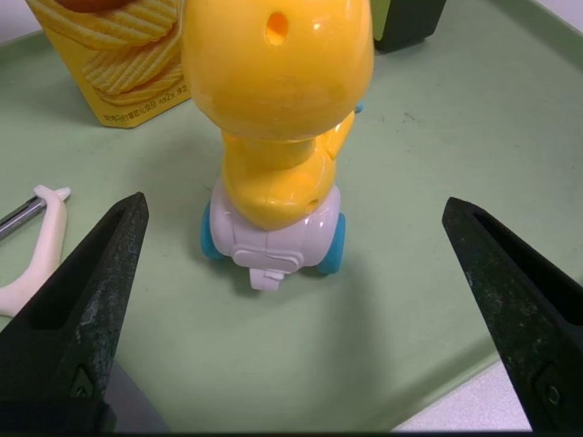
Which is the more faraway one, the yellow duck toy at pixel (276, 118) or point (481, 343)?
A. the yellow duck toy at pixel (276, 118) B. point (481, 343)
B.
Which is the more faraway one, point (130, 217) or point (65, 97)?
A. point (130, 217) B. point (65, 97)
B.
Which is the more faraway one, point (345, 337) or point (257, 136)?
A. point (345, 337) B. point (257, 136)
A.
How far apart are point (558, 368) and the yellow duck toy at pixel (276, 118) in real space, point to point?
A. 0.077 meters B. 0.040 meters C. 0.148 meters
A.
